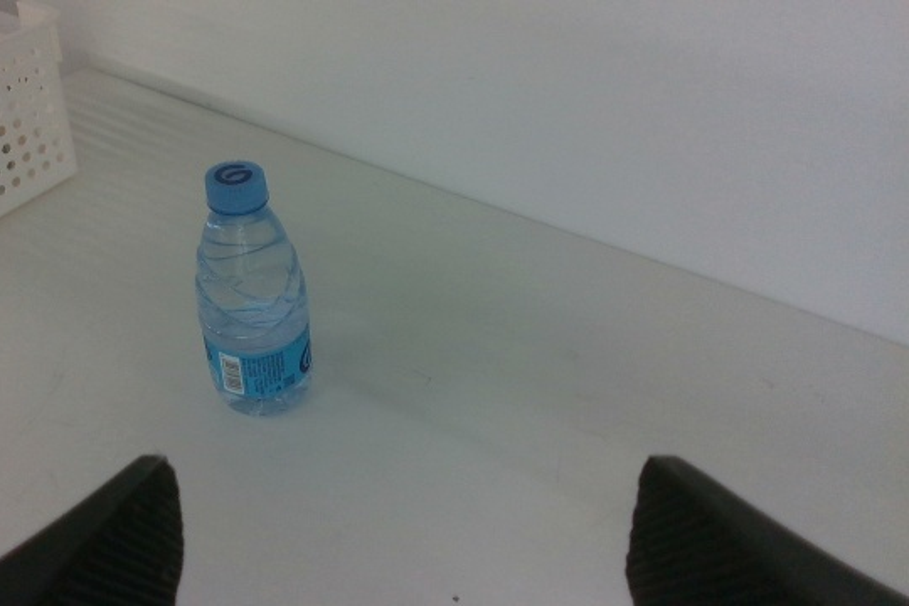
**Question:** The blue cap near (238,194), left or right of the fingertips, and how much in mm?
**Answer:** left by 76 mm

**Question:** Tell me which way, left or right, the TCP should go for the bottle near (248,280).
**Answer:** left

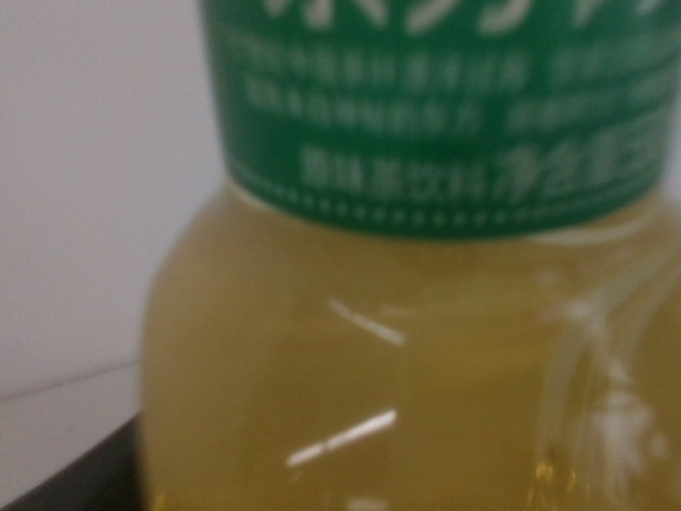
**Question:** The bottle near (446,328), left or right of the fingertips, and how much in mm?
**Answer:** right by 19 mm

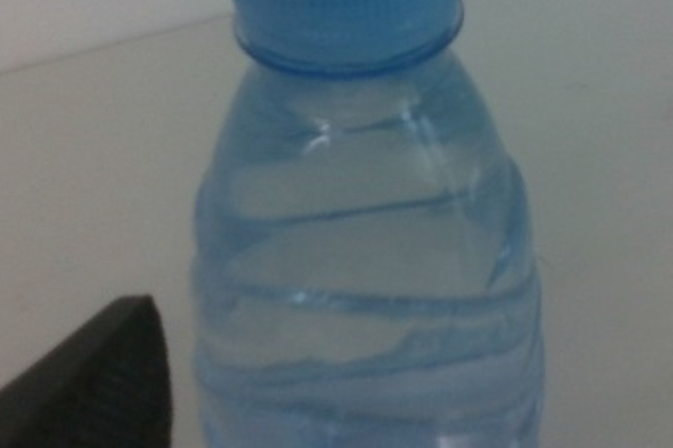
**Question:** The bottle near (367,363), left or right of the fingertips, and how much in mm?
**Answer:** left by 19 mm

